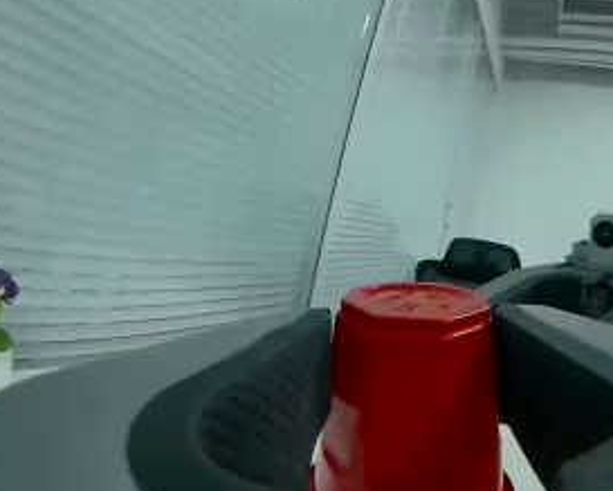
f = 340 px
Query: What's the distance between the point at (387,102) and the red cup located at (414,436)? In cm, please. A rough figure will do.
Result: about 94cm
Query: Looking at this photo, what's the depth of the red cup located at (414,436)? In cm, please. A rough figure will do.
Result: about 11cm
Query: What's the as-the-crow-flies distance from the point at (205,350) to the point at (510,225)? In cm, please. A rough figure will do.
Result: about 288cm
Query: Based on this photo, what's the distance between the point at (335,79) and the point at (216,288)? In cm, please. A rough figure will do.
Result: about 49cm
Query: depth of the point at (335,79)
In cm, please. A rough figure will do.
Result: about 69cm
